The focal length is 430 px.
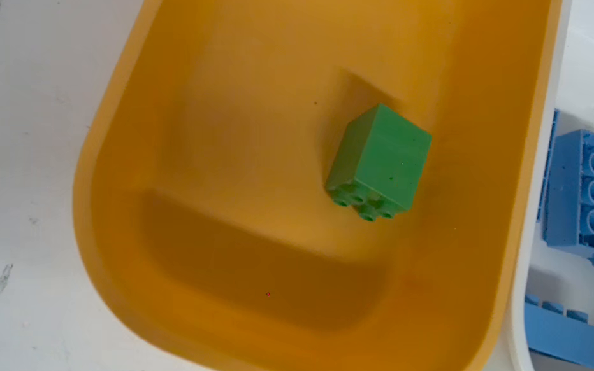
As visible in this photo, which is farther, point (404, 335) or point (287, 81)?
point (287, 81)

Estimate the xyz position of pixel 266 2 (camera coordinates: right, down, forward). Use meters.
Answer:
(-0.017, -0.091, 0.229)

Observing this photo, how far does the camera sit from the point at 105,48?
20.2cm

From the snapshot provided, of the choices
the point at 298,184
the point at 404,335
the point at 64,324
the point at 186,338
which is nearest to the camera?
the point at 186,338

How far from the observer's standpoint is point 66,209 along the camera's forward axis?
185 mm

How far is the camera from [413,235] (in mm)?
229

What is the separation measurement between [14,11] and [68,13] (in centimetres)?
2.3

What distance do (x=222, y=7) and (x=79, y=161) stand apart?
4.86 inches

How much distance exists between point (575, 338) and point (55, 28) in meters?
0.288

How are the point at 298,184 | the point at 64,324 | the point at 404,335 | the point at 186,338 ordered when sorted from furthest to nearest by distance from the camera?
the point at 298,184
the point at 404,335
the point at 64,324
the point at 186,338

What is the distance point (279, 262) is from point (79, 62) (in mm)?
130

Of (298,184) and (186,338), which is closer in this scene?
(186,338)

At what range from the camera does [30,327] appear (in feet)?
0.571

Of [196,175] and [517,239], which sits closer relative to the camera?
[517,239]

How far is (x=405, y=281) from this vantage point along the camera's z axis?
221mm

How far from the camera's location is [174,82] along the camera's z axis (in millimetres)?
203

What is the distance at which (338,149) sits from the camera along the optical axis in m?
0.229

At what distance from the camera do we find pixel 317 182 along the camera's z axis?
223 millimetres

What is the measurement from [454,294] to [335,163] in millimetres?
81

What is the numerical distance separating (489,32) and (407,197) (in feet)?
0.344

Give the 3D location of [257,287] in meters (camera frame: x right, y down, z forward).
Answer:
(-0.019, 0.046, 0.205)

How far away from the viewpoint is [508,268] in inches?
6.90

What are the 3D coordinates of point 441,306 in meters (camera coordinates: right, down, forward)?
(0.063, 0.050, 0.193)
